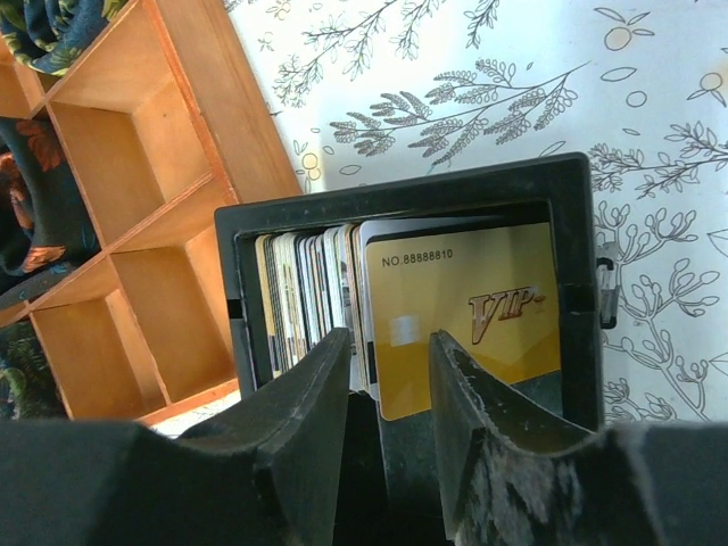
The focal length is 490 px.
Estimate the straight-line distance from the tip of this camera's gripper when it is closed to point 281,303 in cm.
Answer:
4.2

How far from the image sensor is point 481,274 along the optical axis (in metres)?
0.146

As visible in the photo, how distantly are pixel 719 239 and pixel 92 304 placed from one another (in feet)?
1.102

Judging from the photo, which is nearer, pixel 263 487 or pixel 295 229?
pixel 263 487

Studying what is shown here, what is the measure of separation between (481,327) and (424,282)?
0.075 ft

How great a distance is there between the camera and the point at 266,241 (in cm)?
17.0

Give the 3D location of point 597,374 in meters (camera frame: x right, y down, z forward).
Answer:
(0.058, 0.025, 0.118)

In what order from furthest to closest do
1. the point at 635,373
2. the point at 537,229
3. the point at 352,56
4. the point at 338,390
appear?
the point at 352,56 > the point at 635,373 > the point at 537,229 > the point at 338,390

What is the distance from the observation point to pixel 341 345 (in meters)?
0.126

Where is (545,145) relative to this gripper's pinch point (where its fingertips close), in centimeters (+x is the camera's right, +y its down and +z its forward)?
(6.3, -7.0, 3.9)

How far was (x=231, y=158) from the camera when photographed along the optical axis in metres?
0.211

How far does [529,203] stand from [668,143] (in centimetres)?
8.6

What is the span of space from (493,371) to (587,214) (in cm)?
5.9

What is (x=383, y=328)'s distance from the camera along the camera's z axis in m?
0.143

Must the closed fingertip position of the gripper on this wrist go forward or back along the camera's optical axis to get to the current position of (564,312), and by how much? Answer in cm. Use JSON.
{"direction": "back", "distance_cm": 3.0}

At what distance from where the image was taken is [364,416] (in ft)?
0.762

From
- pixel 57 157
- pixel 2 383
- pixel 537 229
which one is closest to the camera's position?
pixel 537 229

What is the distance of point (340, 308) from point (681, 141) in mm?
132

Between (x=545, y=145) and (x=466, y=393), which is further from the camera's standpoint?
(x=545, y=145)

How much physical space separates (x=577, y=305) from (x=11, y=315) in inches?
13.84

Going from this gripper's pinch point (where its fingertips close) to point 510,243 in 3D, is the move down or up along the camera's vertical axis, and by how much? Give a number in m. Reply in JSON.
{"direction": "up", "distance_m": 0.029}

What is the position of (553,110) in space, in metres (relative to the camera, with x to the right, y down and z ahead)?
(0.073, -0.062, 0.185)

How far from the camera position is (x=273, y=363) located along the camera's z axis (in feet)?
0.577

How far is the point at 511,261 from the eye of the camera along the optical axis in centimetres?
14.7

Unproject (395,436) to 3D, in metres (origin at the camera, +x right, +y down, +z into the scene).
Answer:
(0.015, 0.079, 0.236)

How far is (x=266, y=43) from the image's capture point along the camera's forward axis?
24.3 centimetres
